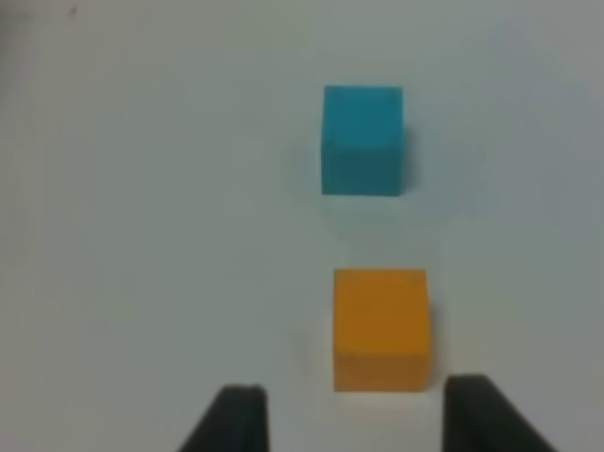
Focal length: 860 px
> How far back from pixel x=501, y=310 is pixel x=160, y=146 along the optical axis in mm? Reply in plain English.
The distance from the camera to pixel x=160, y=146 exceeds that to pixel x=501, y=310 by 60 mm.
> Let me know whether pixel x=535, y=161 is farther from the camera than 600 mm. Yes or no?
No.
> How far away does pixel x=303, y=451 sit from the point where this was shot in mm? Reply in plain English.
In this image, the depth of pixel x=303, y=451 is roughly 361 mm.
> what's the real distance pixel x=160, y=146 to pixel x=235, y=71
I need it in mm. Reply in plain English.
Pixel x=160, y=146 and pixel x=235, y=71 are 69 mm apart.
